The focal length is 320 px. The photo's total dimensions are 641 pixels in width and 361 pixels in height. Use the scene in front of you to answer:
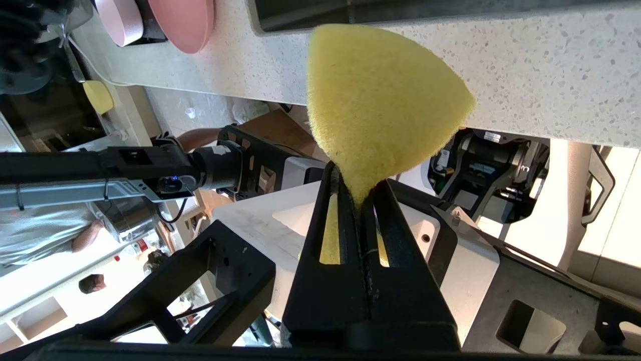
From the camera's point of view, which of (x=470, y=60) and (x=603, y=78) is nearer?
(x=603, y=78)

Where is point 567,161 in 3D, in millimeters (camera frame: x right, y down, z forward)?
(632, -52, 831)

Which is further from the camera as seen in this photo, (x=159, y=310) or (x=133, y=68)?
(x=133, y=68)

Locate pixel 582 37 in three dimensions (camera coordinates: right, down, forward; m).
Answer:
(0.190, -0.105, 0.234)

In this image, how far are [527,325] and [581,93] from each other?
0.903 feet

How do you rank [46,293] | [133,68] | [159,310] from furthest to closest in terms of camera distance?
[46,293]
[133,68]
[159,310]

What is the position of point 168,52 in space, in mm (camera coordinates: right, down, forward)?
(-330, -271, 676)

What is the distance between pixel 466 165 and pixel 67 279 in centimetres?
384.6

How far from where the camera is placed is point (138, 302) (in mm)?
276

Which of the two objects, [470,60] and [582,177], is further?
[582,177]

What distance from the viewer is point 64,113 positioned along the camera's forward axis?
1.19 metres

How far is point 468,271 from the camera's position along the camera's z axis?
1.312 ft

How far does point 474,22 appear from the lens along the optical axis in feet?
0.90

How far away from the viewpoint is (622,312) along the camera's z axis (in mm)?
310

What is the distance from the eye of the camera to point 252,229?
312 millimetres

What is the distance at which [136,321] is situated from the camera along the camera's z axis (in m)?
0.28

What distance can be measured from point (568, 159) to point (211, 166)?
2.869 feet

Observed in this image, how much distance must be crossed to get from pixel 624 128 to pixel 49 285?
4237 millimetres

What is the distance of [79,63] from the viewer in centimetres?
110.4

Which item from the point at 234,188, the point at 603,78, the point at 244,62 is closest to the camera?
the point at 603,78

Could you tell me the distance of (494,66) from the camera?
0.28 meters

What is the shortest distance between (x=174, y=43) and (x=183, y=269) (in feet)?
1.58

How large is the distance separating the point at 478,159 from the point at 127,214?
49.01 inches
